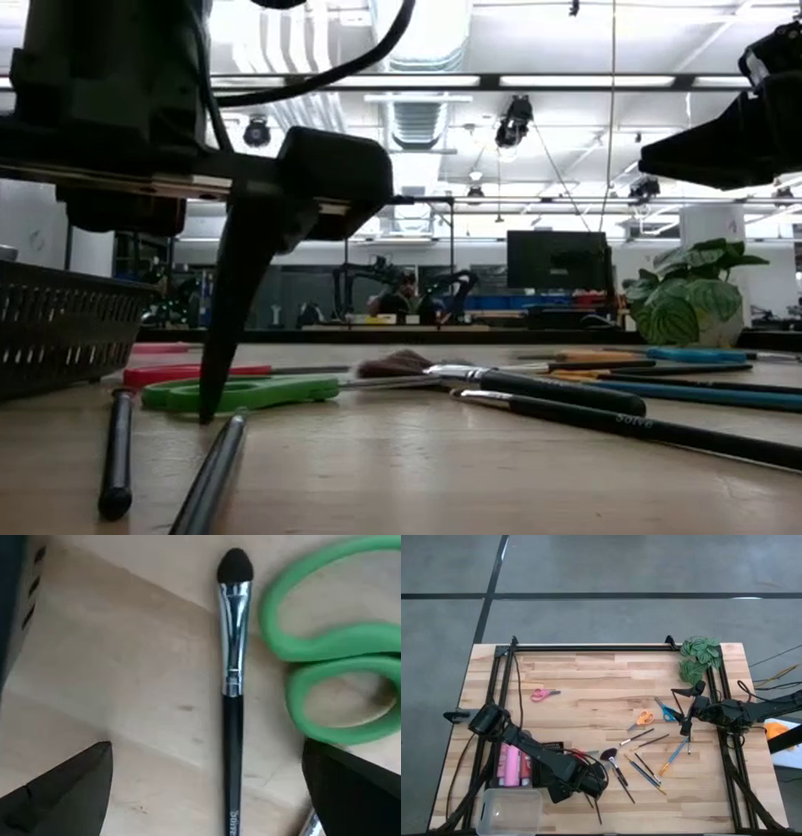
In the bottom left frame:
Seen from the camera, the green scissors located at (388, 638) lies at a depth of eighty-seven millimetres.
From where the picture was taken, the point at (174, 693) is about ninety-seven millimetres away.
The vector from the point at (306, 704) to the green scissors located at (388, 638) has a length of twenty-eight millimetres.
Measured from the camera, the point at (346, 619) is ninety-one millimetres away.
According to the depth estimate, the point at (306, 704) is one hundred three millimetres from the camera.
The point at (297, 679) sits ninety-five millimetres from the camera.
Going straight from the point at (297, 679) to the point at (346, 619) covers nineteen millimetres.
